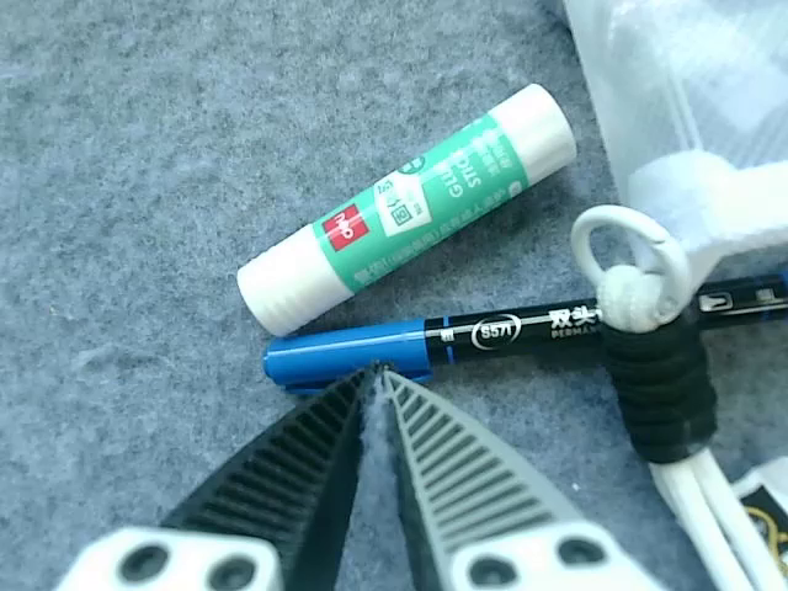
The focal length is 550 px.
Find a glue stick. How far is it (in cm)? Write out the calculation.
Pixel: (521, 142)
Edges: (251, 311), (562, 115)
Apparent size = √((562 − 251)² + (311 − 115)²) = 368 px
Actual size ≈ 8.1 cm
Distance from the camera = focal length × actual size ÷ apparent size = 550 × 8.1 ÷ 368 = 12.1 cm
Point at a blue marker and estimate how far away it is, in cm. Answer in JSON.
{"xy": [302, 363], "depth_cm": 13.3}
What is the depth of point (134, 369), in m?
0.15
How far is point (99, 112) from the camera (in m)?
0.16
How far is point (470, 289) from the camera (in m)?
0.14
